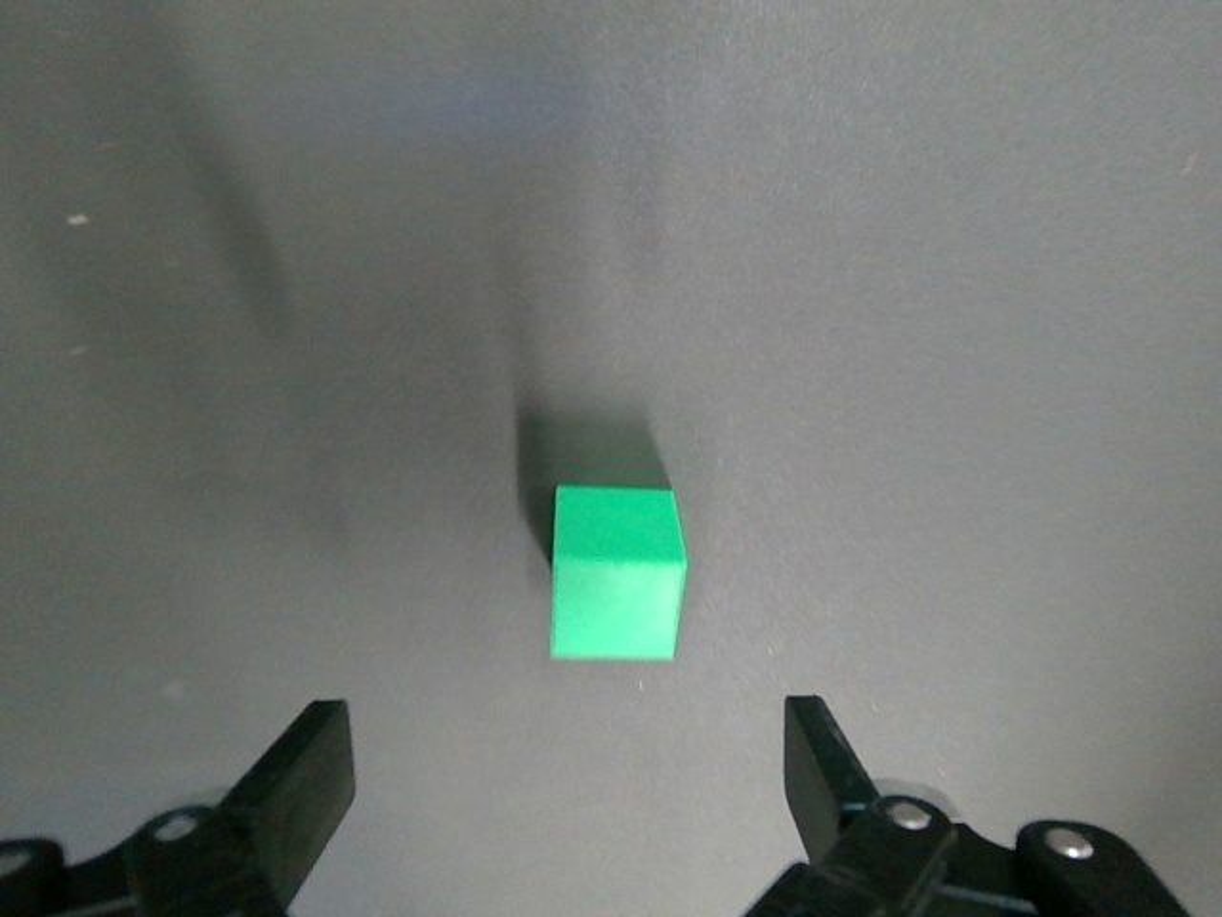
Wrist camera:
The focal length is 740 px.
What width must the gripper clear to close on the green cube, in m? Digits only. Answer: 0.034
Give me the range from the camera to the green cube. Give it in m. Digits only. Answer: 0.192
